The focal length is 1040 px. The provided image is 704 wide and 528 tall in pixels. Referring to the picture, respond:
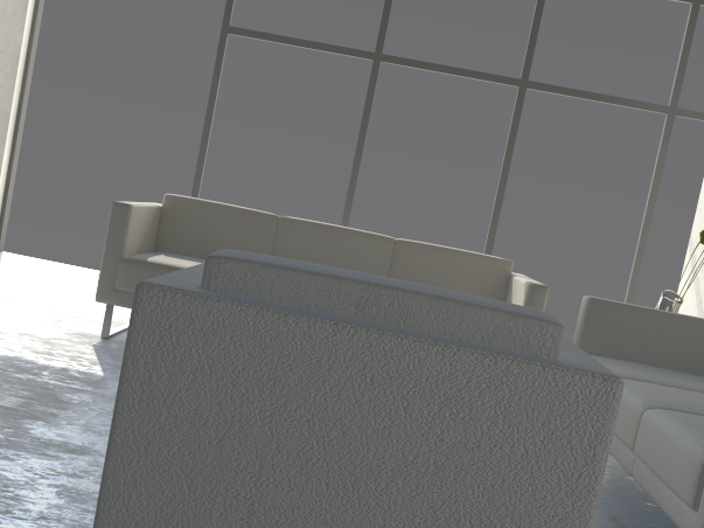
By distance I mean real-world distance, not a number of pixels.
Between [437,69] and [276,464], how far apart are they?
217 inches

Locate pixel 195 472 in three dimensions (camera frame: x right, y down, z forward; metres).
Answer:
(-0.24, 0.32, 1.57)

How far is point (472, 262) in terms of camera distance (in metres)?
4.93

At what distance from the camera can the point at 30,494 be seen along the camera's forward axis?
7.43 feet

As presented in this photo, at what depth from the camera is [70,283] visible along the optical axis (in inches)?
238

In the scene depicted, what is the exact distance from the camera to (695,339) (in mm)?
4106

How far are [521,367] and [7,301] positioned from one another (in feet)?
12.6

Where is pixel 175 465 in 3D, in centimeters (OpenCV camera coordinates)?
(-27, 31, 157)

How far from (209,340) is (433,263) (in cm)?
343

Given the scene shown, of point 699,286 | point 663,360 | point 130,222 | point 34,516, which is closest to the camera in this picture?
point 34,516

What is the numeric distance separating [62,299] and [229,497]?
3.98 metres

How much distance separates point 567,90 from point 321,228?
8.49 feet

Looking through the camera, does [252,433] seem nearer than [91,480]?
Yes

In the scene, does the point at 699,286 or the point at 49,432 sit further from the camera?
the point at 699,286

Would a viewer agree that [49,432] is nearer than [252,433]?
No

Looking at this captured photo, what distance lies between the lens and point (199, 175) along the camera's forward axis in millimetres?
6904

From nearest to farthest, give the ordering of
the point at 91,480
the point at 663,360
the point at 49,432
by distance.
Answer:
the point at 91,480 < the point at 49,432 < the point at 663,360

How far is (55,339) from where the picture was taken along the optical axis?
418cm

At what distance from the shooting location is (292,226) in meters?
4.95

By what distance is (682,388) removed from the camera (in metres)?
3.57

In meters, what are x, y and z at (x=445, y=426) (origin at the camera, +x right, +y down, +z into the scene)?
(0.14, 0.24, 1.55)

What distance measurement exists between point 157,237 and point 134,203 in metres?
0.47

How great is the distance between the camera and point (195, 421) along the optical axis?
157 cm
